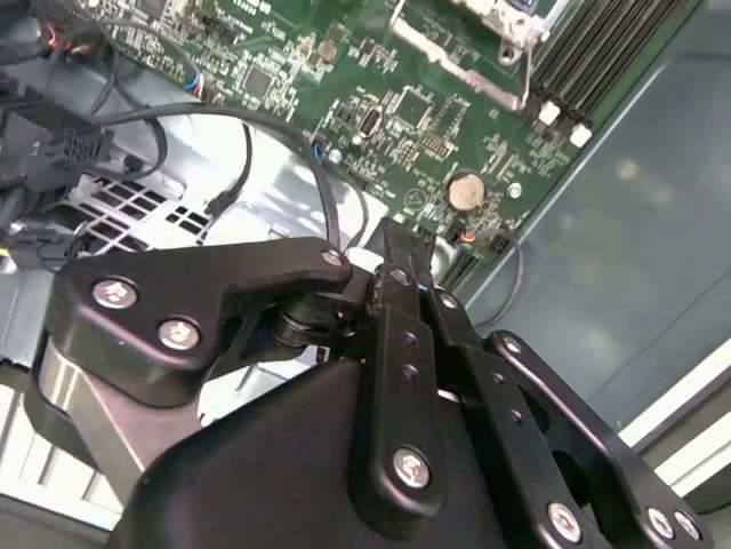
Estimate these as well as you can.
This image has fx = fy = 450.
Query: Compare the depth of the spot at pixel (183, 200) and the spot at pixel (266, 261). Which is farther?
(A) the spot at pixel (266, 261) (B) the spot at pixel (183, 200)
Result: (B) the spot at pixel (183, 200)
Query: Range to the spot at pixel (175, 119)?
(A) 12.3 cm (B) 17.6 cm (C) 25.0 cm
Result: (C) 25.0 cm
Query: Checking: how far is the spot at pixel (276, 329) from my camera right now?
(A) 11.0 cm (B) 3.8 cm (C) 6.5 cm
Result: (A) 11.0 cm
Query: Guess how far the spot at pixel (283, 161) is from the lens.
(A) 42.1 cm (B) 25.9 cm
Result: (B) 25.9 cm
